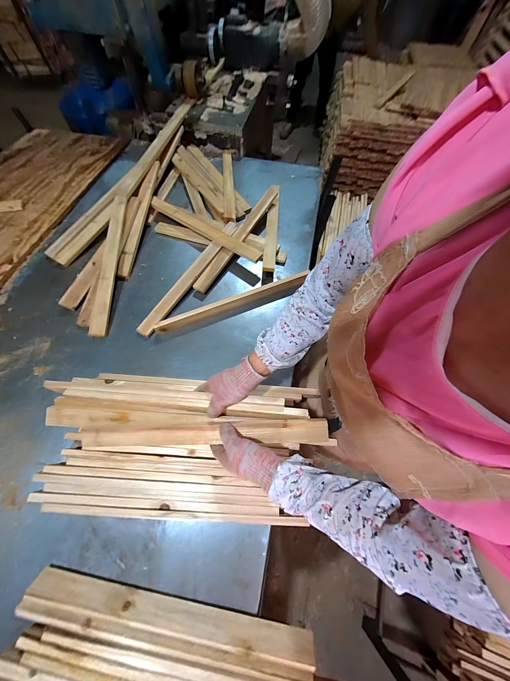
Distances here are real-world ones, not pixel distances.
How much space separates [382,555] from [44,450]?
66.7 centimetres

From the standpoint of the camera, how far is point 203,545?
0.451m

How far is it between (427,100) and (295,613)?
2537mm

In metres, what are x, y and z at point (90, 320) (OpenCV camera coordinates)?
(-0.456, -0.057, 0.622)

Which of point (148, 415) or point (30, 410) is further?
point (30, 410)

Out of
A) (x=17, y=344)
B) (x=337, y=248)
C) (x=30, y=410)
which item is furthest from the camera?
(x=17, y=344)

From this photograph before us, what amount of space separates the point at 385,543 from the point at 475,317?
0.285 m

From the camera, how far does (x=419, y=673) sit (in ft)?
2.490

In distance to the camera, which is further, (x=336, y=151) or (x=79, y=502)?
(x=336, y=151)

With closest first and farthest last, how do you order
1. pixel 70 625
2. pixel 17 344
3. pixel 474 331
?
pixel 474 331 → pixel 70 625 → pixel 17 344

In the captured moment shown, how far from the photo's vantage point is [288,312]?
15.98 inches

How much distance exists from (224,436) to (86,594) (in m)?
0.354

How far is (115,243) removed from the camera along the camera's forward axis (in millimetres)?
716

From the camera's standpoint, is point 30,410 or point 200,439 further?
point 30,410

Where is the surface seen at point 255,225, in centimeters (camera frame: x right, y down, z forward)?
(0.3, -40.8, 79.2)

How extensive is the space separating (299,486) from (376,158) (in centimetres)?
187.8

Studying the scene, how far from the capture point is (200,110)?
0.967 m

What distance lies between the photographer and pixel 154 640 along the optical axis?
0.366 m

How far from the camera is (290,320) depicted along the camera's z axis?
15.78 inches

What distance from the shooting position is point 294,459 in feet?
1.240

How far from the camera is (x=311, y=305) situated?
15.07 inches

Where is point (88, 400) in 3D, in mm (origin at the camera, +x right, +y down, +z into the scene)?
(-360, 131, 485)

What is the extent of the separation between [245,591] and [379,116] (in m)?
2.021
